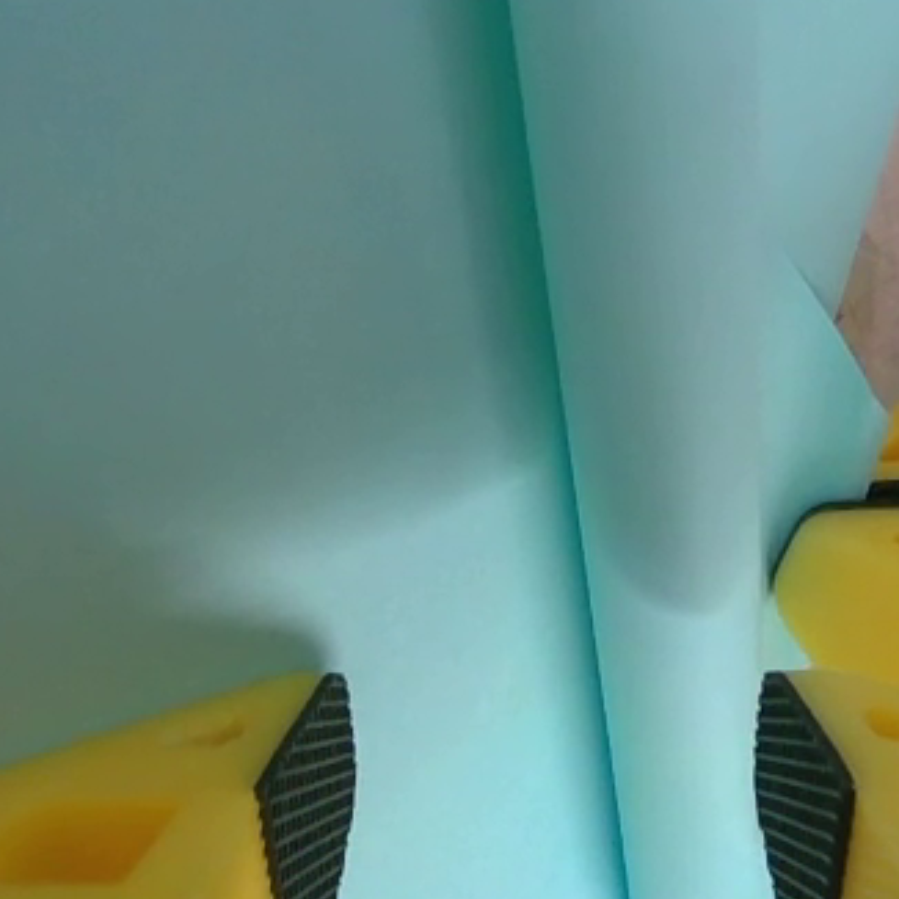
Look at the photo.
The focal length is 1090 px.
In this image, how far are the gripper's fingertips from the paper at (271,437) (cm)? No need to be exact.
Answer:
4
